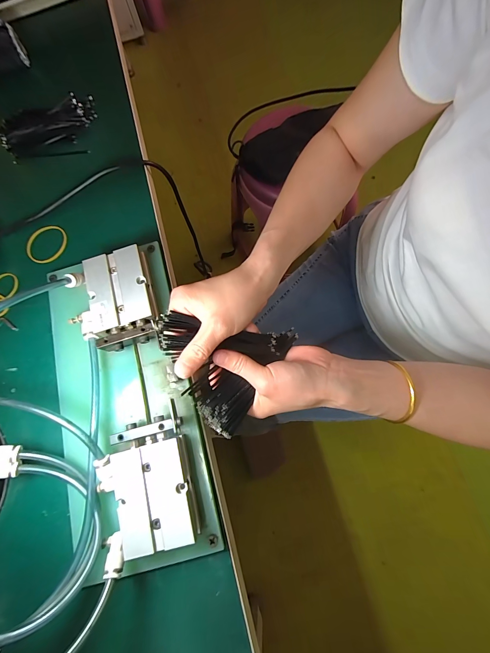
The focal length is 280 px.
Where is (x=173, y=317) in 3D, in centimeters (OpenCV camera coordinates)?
(-5.9, -0.7, 23.1)

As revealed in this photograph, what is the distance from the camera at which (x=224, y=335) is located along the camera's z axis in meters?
0.224

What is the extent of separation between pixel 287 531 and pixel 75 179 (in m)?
1.040

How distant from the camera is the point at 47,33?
416mm

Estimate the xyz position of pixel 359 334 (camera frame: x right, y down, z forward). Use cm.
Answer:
(22.4, 1.6, 54.0)

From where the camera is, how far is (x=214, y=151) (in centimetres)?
128.8

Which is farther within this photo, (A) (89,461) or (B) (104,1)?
(B) (104,1)

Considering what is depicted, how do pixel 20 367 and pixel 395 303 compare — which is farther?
pixel 395 303

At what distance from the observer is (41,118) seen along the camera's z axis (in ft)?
1.088

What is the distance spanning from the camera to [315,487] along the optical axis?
0.901 meters

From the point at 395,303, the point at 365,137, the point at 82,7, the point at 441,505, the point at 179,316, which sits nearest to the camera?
the point at 179,316

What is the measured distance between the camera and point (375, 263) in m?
0.381

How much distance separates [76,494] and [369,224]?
1.594ft

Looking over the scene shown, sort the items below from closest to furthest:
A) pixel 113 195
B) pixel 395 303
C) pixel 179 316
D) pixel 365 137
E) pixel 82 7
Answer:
pixel 179 316, pixel 365 137, pixel 113 195, pixel 395 303, pixel 82 7

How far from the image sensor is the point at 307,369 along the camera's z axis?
23.8 cm

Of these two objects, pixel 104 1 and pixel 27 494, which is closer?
pixel 27 494

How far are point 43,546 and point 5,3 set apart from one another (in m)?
0.657

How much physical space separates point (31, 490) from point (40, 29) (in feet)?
2.032

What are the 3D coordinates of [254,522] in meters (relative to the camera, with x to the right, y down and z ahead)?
(0.030, 0.614, 0.862)

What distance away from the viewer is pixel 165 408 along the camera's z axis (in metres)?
0.241

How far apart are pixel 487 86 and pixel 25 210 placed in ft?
1.414

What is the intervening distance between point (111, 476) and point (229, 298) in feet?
0.553

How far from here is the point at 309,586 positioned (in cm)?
83.2
